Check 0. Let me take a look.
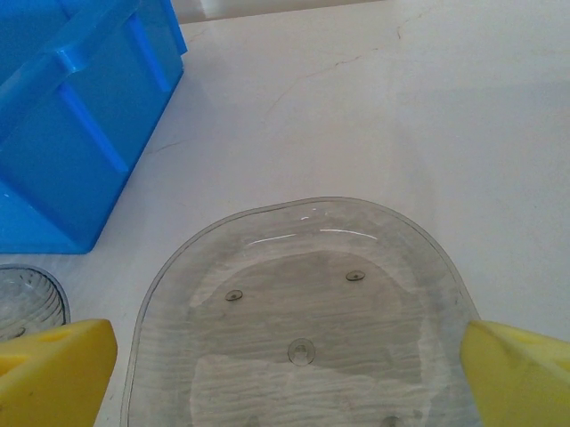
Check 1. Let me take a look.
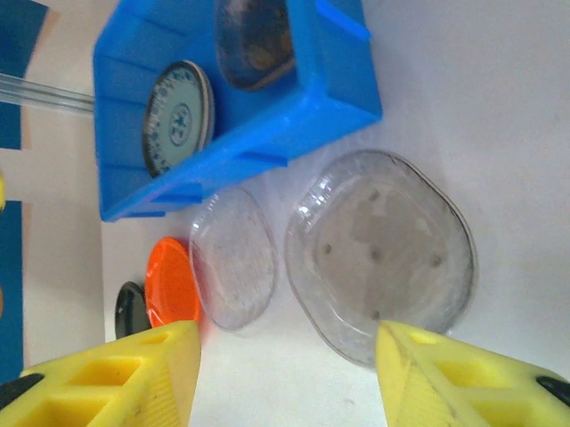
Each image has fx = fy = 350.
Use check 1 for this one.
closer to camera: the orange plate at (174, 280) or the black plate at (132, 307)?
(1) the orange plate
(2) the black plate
1
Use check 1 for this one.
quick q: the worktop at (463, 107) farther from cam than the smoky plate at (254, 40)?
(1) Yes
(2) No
2
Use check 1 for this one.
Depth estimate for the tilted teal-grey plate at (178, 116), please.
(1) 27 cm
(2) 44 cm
2
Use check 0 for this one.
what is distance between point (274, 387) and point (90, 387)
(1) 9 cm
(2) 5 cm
1
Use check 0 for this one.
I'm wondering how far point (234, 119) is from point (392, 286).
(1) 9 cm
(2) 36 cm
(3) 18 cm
3
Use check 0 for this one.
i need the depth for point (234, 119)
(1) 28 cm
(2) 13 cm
1
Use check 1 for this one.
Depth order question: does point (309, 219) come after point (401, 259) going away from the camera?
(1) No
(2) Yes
2
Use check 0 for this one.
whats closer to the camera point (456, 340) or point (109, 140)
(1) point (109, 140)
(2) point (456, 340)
2
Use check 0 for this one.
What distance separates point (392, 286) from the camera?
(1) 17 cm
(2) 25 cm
1
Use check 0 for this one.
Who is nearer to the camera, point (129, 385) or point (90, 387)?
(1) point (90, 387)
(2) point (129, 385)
1
